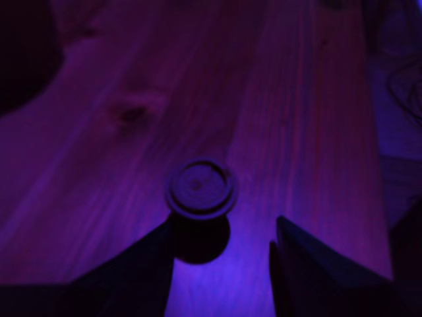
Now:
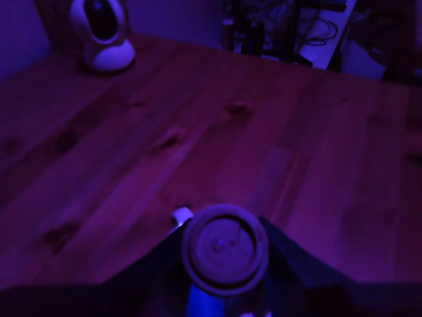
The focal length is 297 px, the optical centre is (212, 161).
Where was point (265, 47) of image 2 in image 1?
out of view
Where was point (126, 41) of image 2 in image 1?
out of view
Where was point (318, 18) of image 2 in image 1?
out of view
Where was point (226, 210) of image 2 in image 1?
moved
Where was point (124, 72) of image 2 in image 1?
out of view
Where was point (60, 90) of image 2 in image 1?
out of view
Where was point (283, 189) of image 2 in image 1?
out of view
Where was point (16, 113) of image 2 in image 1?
out of view
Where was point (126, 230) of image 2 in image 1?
out of view
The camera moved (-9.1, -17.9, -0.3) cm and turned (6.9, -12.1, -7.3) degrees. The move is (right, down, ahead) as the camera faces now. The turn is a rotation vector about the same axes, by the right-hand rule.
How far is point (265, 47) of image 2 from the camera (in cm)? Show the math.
In image 1: out of view, so can't triangulate
Depth ≈ 120.4 cm
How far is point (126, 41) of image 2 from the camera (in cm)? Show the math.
In image 1: out of view, so can't triangulate
Depth ≈ 49.4 cm
